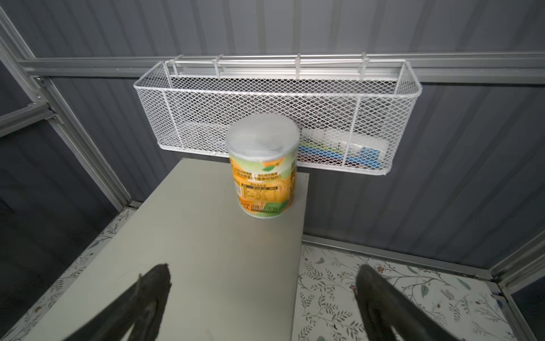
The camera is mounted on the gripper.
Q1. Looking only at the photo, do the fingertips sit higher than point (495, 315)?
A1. Yes.

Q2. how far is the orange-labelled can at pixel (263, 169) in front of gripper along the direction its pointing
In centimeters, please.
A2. 9.4 centimeters ahead.

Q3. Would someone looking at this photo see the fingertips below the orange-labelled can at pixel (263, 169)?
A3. Yes.

